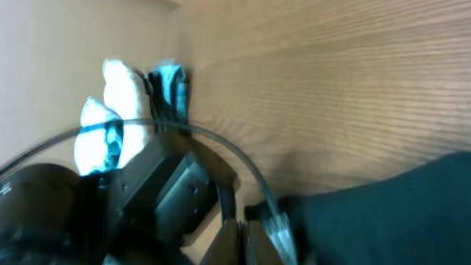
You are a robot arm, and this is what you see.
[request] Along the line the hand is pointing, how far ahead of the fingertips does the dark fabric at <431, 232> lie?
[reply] 5.1cm
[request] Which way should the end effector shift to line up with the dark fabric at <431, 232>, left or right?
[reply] Right
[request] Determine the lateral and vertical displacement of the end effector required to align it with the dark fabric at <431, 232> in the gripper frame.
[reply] 9.8cm to the right, 4.8cm down
